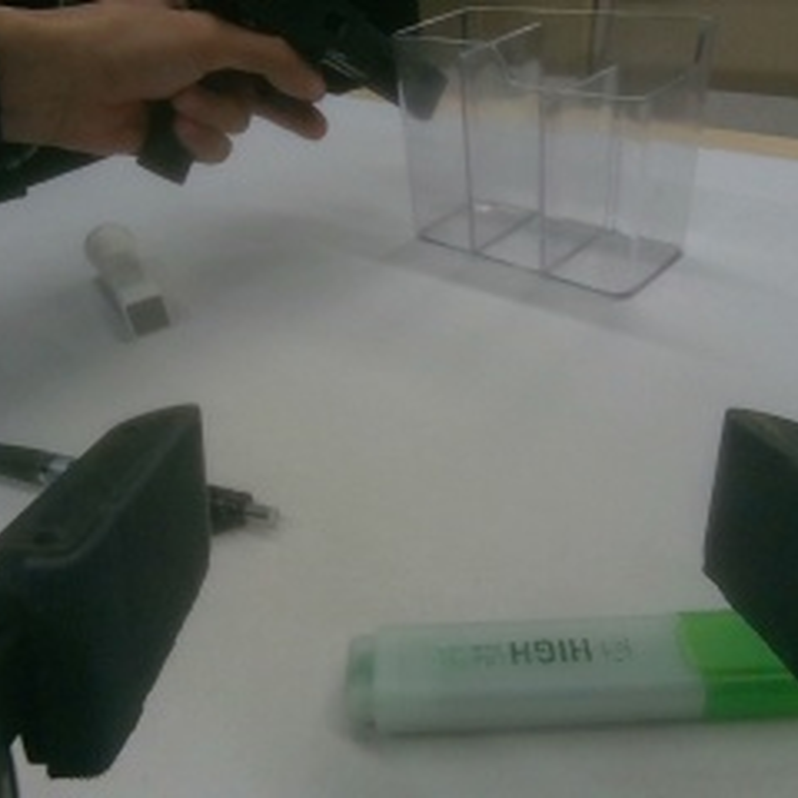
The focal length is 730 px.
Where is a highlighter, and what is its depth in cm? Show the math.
Pixel: (503, 673)
Edges: (578, 620), (582, 723)
Apparent size = sqrt((582 - 578)**2 + (723 - 620)**2) = 103 px
Actual size ~ 2.3 cm
Depth = focal length * actual size / apparent size = 730 * 2.3 / 103 = 16.3 cm
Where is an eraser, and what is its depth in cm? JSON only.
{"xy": [111, 244], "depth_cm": 37.3}
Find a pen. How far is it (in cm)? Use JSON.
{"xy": [21, 463], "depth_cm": 26.3}
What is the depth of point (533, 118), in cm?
29.7
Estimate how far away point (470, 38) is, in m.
0.343
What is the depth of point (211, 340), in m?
0.329
